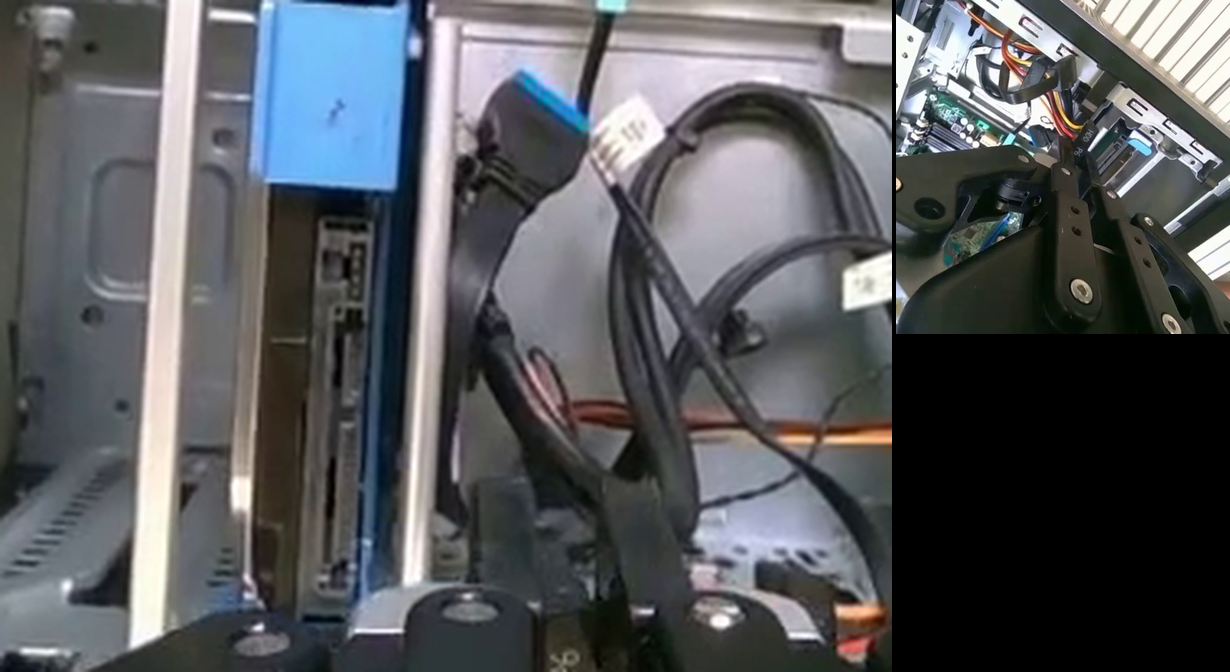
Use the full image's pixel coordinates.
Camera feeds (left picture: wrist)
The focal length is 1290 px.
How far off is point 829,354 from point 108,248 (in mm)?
194

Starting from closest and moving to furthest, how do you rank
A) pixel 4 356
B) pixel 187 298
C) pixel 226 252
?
pixel 187 298
pixel 4 356
pixel 226 252

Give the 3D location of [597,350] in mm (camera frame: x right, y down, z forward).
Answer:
(40, 3, 343)

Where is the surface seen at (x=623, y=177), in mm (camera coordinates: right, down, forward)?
(47, -42, 335)

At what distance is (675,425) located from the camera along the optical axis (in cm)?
29.3

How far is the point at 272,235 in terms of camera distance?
19.0cm

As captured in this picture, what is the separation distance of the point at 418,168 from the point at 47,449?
0.614 ft

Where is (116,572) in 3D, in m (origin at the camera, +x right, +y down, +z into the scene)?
(-0.061, 0.043, 0.248)

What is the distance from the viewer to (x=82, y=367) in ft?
1.124

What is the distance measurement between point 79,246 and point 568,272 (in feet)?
0.421

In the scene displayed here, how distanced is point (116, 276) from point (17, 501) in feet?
0.207

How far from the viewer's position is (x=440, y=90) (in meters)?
0.191

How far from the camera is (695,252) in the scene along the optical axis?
344 millimetres

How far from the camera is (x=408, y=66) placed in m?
0.190

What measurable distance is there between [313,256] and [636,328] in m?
0.134

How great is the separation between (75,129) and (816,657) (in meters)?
0.268

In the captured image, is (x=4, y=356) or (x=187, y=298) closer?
(x=187, y=298)

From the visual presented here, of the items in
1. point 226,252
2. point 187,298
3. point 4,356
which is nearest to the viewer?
point 187,298

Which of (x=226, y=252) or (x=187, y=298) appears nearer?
(x=187, y=298)

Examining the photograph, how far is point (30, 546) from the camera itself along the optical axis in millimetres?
256

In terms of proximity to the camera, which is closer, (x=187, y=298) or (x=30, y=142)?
(x=187, y=298)

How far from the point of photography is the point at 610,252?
31.7 cm

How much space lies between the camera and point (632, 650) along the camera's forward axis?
0.124 m
